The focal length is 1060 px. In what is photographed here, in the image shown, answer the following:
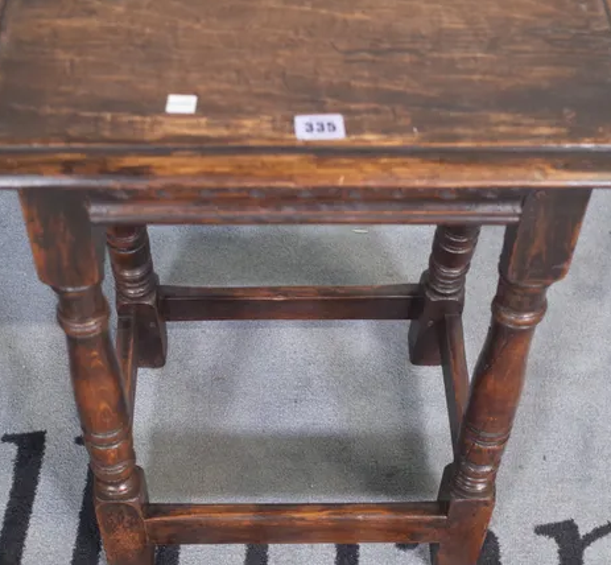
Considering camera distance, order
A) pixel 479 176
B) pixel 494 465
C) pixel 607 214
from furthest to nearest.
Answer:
pixel 607 214, pixel 494 465, pixel 479 176

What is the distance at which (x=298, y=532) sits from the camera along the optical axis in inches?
42.0

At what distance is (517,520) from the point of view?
1154mm

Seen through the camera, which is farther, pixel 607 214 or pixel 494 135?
pixel 607 214

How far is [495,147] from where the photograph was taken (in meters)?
0.73

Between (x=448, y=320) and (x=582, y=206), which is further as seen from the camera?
(x=448, y=320)

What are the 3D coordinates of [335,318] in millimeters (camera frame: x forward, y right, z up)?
(1283, 37, -44)

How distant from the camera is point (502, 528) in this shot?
115 centimetres

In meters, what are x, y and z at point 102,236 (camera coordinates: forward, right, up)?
(0.82, -0.16, 0.04)

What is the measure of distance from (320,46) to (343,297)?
1.59 feet

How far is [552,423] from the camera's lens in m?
1.24

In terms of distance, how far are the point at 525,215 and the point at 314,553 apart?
0.52 m

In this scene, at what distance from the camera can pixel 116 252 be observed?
1158mm

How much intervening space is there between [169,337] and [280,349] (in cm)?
14

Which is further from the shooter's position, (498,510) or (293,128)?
(498,510)

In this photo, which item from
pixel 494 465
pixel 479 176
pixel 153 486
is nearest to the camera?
pixel 479 176

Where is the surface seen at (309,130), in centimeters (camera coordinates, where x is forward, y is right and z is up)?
(73, 0, 11)

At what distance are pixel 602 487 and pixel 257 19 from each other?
0.67m

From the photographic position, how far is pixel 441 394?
127 cm

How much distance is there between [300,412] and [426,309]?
0.19 metres

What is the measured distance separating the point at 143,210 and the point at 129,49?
5.6 inches

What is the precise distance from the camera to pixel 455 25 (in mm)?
830

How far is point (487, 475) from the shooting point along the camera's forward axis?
39.5 inches
